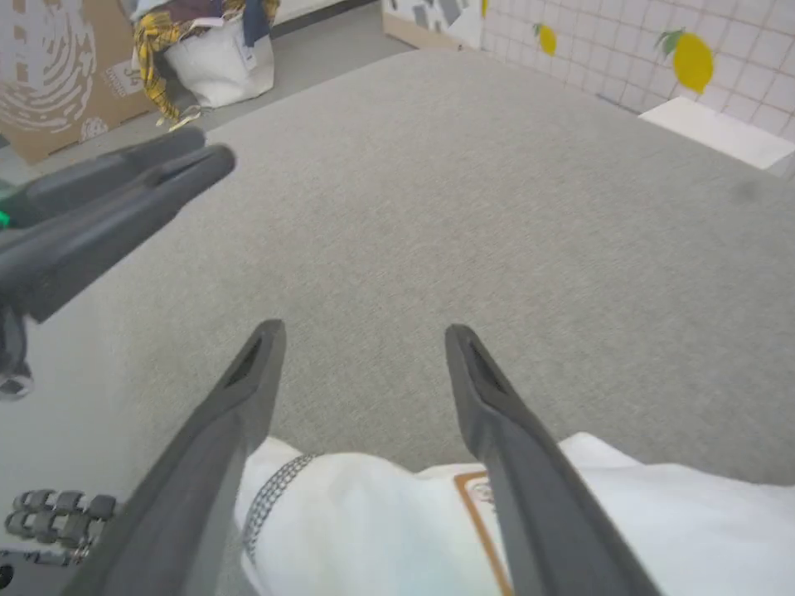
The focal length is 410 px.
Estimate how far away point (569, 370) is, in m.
0.21
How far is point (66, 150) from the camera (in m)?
1.42
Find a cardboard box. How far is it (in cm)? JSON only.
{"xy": [33, 51], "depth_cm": 121.9}
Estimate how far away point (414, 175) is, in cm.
33.7
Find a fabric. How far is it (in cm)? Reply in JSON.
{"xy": [162, 29], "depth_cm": 117.0}
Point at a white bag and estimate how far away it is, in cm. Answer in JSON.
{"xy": [225, 70], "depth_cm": 131.4}
